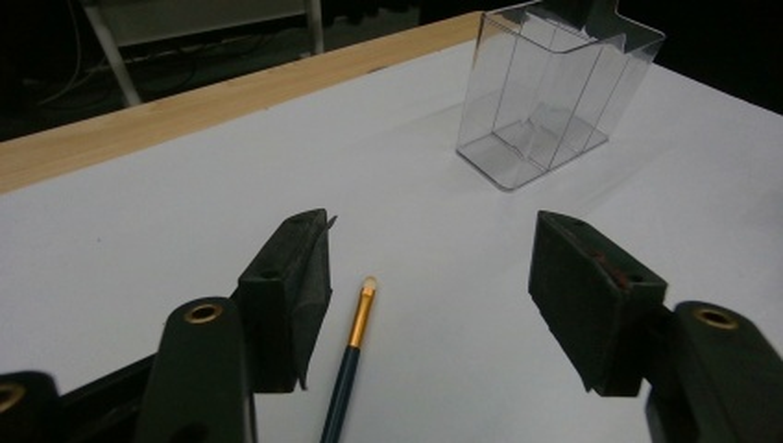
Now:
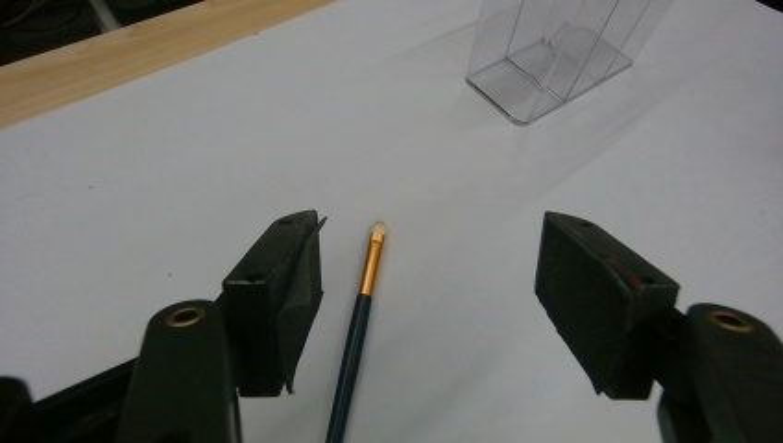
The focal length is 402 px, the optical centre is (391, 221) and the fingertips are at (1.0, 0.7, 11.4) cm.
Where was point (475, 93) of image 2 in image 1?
[464, 162]
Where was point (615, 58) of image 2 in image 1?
[591, 133]
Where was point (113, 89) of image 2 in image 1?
[131, 153]
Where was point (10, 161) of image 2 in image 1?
[27, 215]
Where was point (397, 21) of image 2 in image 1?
[394, 101]
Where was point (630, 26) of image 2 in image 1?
[601, 106]
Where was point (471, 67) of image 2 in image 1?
[461, 140]
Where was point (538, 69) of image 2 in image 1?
[521, 142]
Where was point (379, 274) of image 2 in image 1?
[368, 327]
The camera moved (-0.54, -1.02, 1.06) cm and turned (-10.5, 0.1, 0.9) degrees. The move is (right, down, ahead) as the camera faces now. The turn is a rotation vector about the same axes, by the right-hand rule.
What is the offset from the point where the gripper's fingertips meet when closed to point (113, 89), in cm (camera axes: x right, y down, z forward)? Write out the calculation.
Same point in image 1: (131, 153)
Lens distortion: small, but the parallax is too slight for a reliable depth
Depth by eye ≈ 26.4 cm
Right of the camera ≈ -18.5 cm
Down from the camera ≈ -8.8 cm
From the fingertips = (right, down, depth) − fingertips = (-18.5, -8.8, 26.4) − (1.0, 0.7, 11.4) = (-19.5, -9.5, 15.0) cm
Is that point where the fingertips would close? no
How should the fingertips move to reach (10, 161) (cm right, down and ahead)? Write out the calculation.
Same point in image 1: (27, 215)
Lens distortion: small
Corrected for the turn = (27, 215) rotated by (10.5, -0.1, -0.9) degrees = (18, 146)
Parallax in y = 146 − 161 = -15 px
Pixels from centre = 146 − 221 = -75 px
Depth = (focal length × move down − pixels from centre × move ahead) ÷ parallax = (402 × (-1.02) − (-75) × 1.06) ÷ (-15) = (-410.04 − (-79.5)) ÷ (-15) = -330.54 ÷ (-15) = 22.0 cm
Right of the camera ≈ -21.1 cm
Down from the camera ≈ -3.3 cm
From the fingertips = (right, down, depth) − fingertips = (-21.1, -3.3, 22.0) − (1.0, 0.7, 11.4) = (-22.1, -4.0, 10.6) cm
Is that point where the fingertips would close? no
